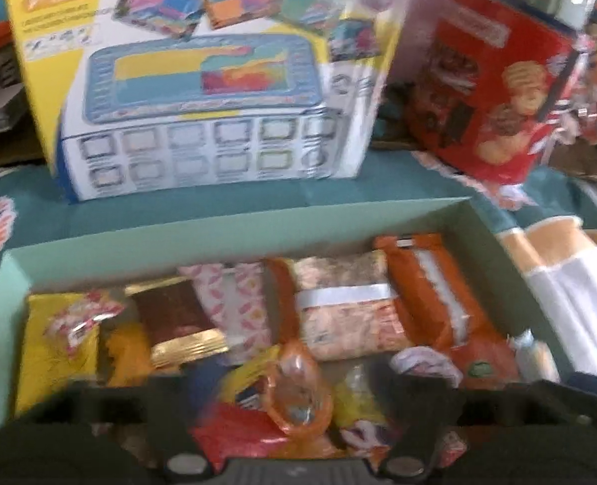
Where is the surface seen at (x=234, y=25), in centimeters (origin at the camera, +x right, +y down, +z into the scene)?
(-4.6, -16.1, 23.9)

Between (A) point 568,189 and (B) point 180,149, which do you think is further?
(A) point 568,189

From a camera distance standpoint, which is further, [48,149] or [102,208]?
[102,208]

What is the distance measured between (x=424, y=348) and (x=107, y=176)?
1.013 feet

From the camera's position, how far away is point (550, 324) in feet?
0.710

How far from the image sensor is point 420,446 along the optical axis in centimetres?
6.4

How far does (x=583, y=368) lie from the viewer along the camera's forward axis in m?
0.252

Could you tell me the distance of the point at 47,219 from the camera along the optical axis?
0.308 m

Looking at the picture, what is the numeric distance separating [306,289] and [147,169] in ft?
0.651

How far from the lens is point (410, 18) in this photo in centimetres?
46.3

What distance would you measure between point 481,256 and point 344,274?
0.130 m

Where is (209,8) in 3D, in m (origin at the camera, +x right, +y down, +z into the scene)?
(-0.063, -0.170, 0.224)

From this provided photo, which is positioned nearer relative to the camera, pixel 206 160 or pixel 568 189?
pixel 206 160

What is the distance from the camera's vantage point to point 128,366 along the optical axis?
0.199 m

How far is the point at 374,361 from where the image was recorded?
0.731 feet

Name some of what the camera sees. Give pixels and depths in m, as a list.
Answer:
- green box [481, 227]: 0.286 m
- yellow pouch [55, 351]: 0.198 m
- orange jelly cup [299, 394]: 0.196 m

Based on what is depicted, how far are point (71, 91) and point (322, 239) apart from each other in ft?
0.777

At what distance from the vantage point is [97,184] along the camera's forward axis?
31.9cm
